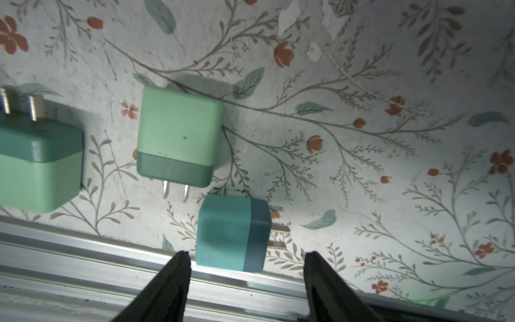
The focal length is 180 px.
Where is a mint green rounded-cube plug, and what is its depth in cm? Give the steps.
Pixel: (179, 117)
Opposite edges: (138, 130), (218, 144)
Size in the image = sqrt((218 - 138)**2 + (144 - 130)**2) = 81 px
Real size ~ 4.0 cm
Depth = focal length * real size / size in the image = 180 * 4.0 / 81 = 8.9 cm
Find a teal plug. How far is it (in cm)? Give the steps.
Pixel: (235, 219)
Opposite edges: (197, 228), (269, 237)
Size in the image = sqrt((269 - 197)**2 + (237 - 228)**2) = 73 px
Real size ~ 4.4 cm
Depth = focal length * real size / size in the image = 180 * 4.4 / 73 = 10.8 cm
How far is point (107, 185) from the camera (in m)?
0.127
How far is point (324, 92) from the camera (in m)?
0.117
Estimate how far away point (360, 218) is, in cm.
14.6
